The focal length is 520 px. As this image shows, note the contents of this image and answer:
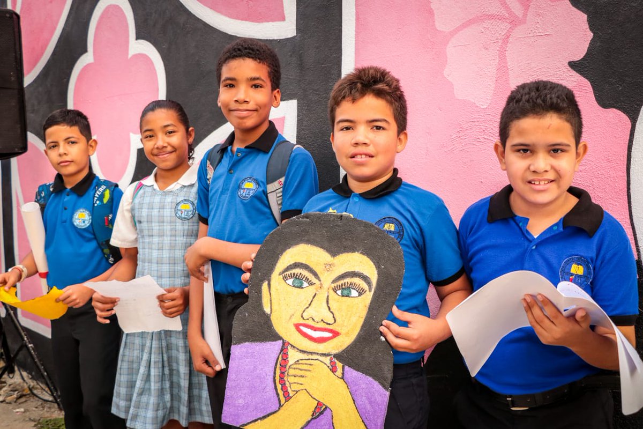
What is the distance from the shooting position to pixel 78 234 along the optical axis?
96.2 inches

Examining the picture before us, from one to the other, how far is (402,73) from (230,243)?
0.97m

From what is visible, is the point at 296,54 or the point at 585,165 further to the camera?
the point at 296,54

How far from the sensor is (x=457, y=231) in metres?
1.47

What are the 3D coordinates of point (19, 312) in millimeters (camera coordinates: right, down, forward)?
(-2529, 819, 4320)

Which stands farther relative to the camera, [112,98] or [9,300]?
[112,98]

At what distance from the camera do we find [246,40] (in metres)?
1.85

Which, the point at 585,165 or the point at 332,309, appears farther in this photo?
the point at 585,165

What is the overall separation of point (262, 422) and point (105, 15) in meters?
3.14

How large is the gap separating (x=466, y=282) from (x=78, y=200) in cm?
191

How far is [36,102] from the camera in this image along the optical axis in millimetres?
4090

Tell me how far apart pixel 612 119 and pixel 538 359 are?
2.68 ft

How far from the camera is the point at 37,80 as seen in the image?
407 centimetres

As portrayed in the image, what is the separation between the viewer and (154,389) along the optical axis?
6.82 feet

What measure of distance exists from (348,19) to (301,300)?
143 centimetres

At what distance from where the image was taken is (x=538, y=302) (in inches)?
46.4

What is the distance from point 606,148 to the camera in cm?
163

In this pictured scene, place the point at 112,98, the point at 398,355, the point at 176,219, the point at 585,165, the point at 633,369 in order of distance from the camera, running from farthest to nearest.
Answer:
the point at 112,98
the point at 176,219
the point at 585,165
the point at 398,355
the point at 633,369

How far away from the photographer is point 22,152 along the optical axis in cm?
270

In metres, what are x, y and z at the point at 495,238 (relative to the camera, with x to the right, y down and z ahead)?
(0.46, 0.06, 1.37)

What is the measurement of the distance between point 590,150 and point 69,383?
244cm

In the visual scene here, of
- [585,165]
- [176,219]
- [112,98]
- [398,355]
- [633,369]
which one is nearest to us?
[633,369]

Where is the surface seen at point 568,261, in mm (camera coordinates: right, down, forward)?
(606, 115, 1267)
